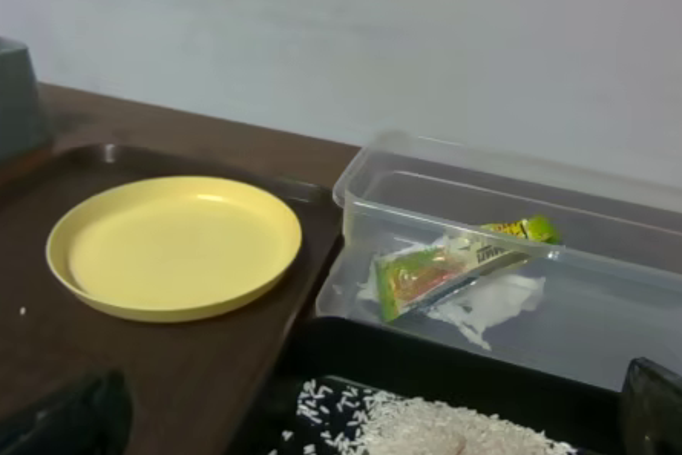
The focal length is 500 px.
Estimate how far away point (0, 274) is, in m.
0.350
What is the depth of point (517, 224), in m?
0.358
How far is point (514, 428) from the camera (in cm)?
28.3
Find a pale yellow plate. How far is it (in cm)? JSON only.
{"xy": [173, 248], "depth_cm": 39.5}
